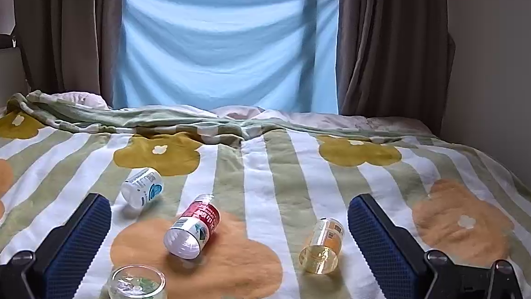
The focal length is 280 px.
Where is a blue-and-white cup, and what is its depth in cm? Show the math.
Pixel: (143, 187)
Opposite edges: (133, 174), (152, 201)
Span in the image = sqrt((152 - 133)^2 + (201 - 174)^2) = 33 px
Real span ≈ 6.4 cm
Depth = focal length * real span / span in the image = 280 * 6.4 / 33 = 54.3 cm
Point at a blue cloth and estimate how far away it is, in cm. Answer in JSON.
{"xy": [227, 42], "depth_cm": 128.3}
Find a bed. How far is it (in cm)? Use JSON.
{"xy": [457, 180], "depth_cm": 50.7}
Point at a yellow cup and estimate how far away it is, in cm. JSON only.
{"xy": [322, 245], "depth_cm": 35.1}
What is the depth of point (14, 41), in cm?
109.1
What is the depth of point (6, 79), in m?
0.987
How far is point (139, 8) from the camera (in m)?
1.228
